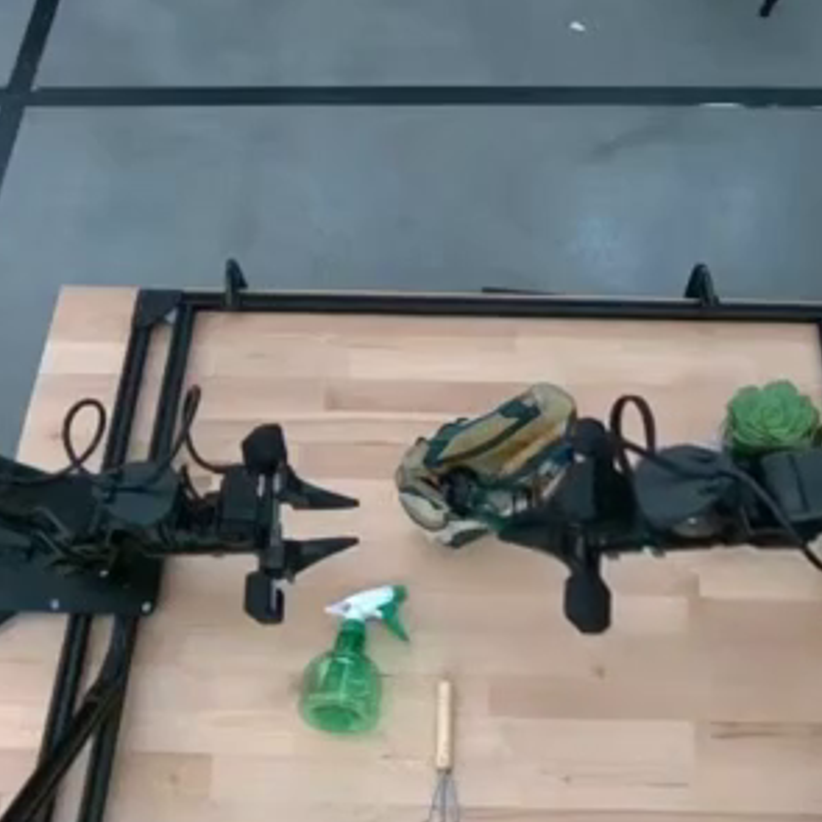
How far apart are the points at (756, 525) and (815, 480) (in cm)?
5.9
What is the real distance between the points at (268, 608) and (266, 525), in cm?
9.1
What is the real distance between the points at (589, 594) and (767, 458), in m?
0.182
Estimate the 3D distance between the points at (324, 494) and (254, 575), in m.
0.105
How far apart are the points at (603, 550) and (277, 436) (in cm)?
34.1
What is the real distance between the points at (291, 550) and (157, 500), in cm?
13.2
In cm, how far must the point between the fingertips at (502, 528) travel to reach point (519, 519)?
2.0
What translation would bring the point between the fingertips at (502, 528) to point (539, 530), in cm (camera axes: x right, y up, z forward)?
3.2, 0.0, -3.0
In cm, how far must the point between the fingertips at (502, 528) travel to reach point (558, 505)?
6.3
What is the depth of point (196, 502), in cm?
85.1
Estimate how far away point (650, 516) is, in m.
0.739
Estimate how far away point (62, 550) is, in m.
0.889
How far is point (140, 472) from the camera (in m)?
0.779
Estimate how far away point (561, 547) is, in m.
0.757
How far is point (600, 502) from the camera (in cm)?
71.1
